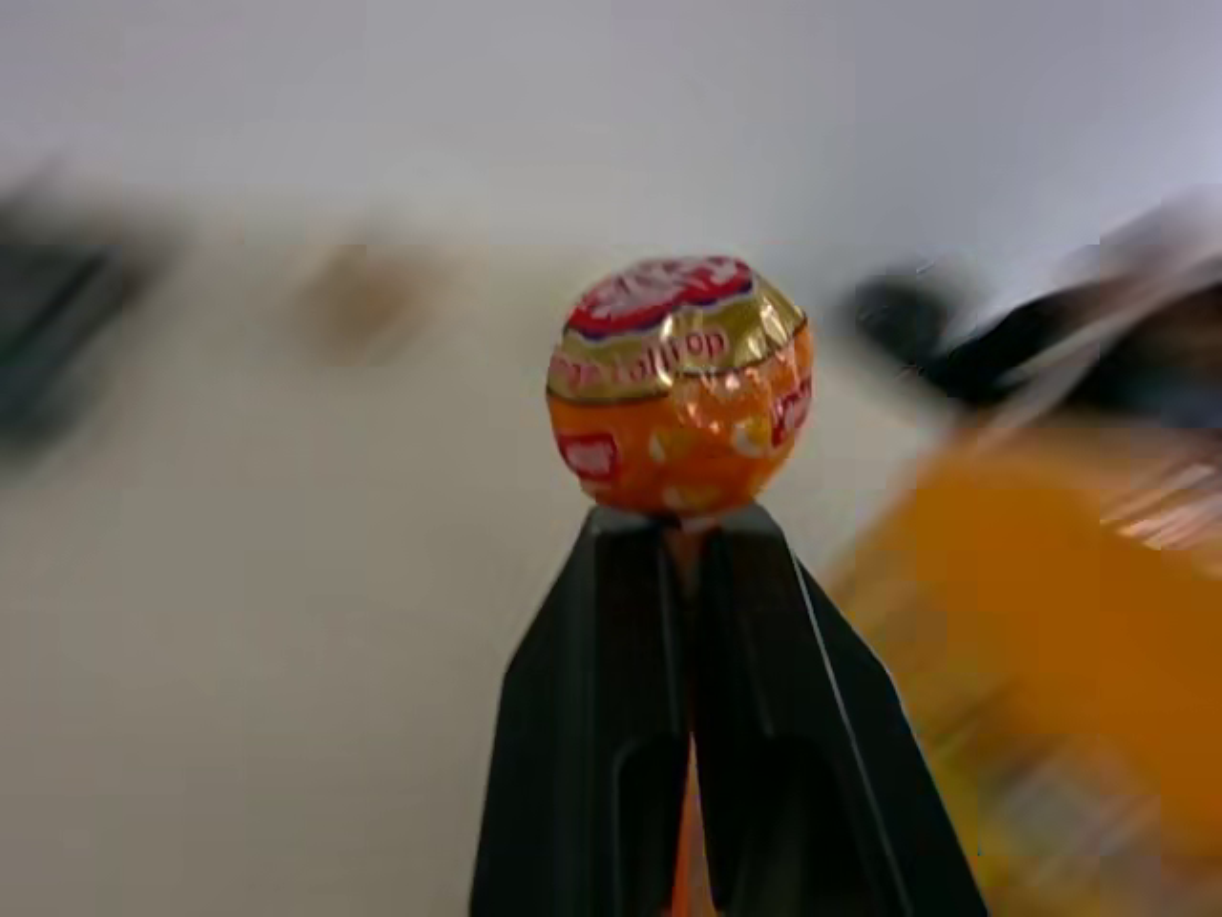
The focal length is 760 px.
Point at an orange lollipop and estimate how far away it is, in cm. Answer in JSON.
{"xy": [678, 383], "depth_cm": 7.4}
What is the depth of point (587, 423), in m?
0.077
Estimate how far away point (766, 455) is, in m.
0.077
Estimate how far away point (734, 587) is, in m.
0.071
